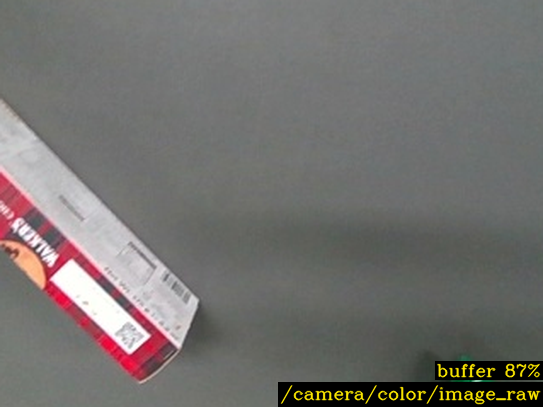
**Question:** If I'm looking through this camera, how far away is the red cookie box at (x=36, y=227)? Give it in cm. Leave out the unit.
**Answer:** 42.0

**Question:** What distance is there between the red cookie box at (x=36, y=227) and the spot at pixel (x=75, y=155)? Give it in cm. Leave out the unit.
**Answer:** 9.1

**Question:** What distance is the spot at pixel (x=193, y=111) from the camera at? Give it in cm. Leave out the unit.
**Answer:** 48.3

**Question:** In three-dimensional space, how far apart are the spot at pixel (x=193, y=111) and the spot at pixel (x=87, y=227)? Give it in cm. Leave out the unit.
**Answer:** 11.2

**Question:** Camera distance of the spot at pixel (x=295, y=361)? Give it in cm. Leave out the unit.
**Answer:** 52.2

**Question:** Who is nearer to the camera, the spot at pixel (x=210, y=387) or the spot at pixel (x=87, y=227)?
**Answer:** spot at pixel (x=87, y=227)

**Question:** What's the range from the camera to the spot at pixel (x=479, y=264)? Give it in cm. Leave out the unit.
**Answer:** 49.6

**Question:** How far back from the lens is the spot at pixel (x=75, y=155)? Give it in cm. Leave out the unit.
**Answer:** 49.5

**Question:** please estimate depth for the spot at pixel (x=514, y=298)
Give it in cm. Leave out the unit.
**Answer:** 50.0

